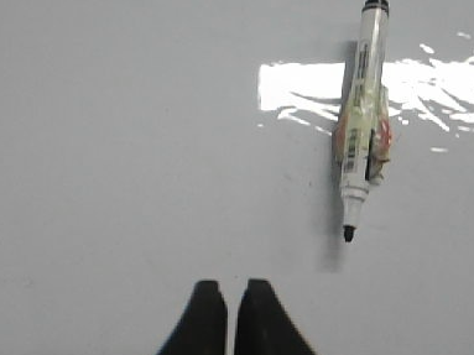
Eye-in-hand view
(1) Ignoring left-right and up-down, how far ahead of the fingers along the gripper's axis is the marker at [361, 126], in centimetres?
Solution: Around 19.9 cm
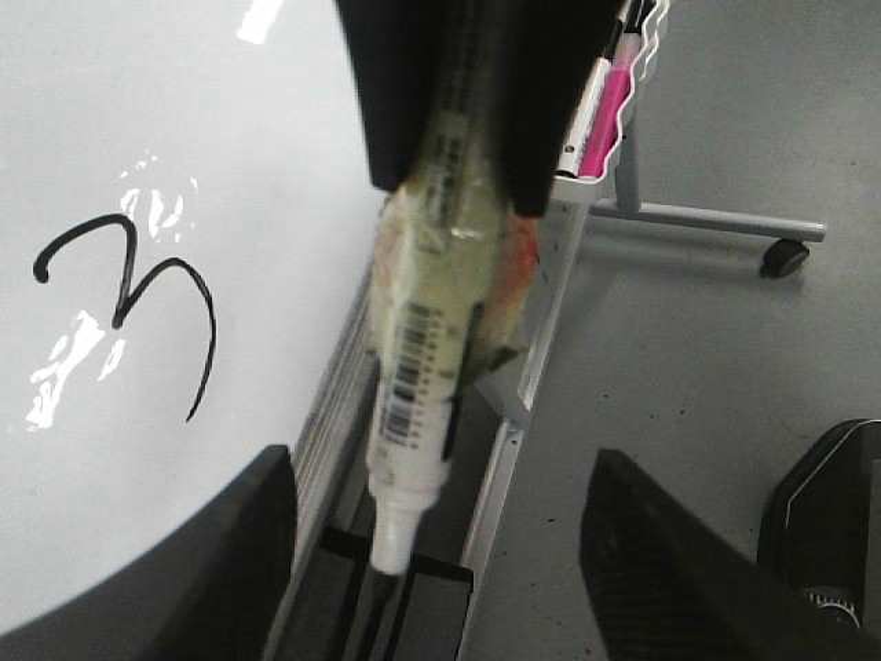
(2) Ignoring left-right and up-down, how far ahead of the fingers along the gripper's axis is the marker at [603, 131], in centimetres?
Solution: Around 37.9 cm
